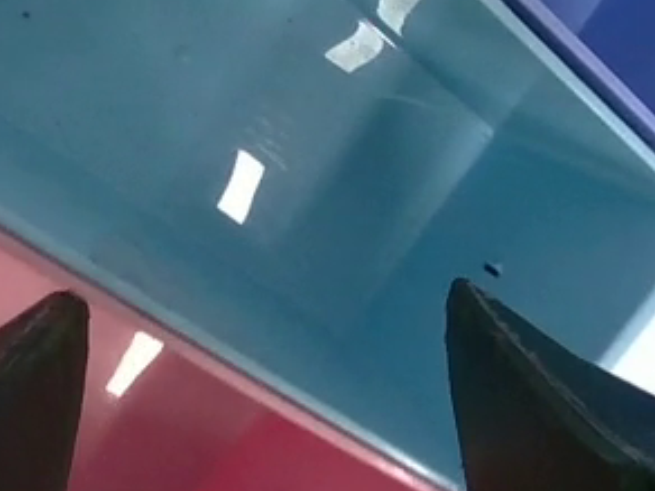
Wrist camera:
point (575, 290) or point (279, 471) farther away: point (279, 471)
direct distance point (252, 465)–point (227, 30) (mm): 108
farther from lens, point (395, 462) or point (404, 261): point (404, 261)
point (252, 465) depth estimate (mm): 225
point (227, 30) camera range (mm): 200
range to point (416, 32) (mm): 197
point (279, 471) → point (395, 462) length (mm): 58
